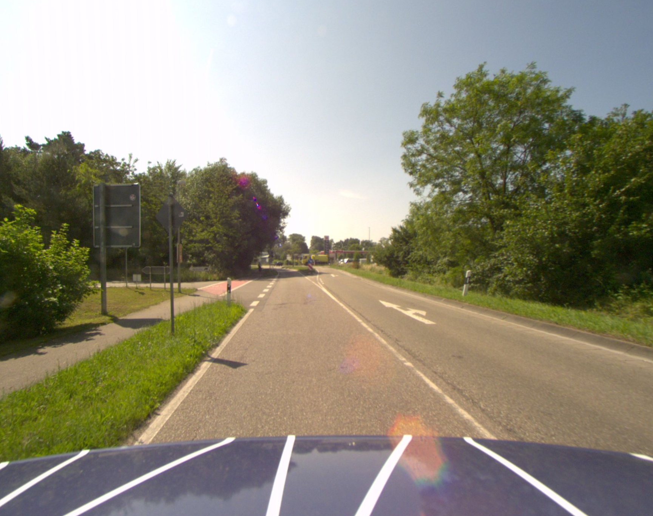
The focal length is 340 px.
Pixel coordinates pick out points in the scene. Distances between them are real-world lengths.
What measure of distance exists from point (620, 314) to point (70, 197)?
3609cm

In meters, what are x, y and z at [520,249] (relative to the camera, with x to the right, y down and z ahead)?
(6.20, -0.26, 11.94)

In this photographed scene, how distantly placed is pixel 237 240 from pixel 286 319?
29.3 metres

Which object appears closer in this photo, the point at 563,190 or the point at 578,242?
the point at 578,242

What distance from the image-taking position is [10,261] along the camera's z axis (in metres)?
7.21

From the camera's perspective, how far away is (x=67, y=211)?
89.8 feet

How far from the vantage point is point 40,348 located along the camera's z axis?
7.01m

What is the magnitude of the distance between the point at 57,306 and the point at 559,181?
51.3ft

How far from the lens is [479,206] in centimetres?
1798

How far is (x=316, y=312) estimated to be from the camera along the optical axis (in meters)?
10.9

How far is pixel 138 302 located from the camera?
598 inches

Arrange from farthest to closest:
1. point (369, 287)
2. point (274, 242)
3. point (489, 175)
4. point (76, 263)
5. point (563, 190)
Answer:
point (274, 242) > point (369, 287) > point (489, 175) > point (563, 190) > point (76, 263)

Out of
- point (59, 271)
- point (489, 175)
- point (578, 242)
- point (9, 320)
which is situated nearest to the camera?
point (9, 320)

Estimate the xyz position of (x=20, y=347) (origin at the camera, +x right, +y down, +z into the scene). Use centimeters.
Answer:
(-720, 210, 730)

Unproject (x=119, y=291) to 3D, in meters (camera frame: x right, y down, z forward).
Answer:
(-11.62, 1.88, 17.99)

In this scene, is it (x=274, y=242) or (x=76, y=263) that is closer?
(x=76, y=263)

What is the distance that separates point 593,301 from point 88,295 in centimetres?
1497

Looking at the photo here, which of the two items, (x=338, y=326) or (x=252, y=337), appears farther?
(x=338, y=326)

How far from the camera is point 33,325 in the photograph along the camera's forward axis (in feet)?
24.3

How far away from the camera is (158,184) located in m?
34.6

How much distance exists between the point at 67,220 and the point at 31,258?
76.6 ft

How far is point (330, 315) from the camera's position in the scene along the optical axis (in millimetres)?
10299

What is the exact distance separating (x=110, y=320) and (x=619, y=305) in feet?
48.7
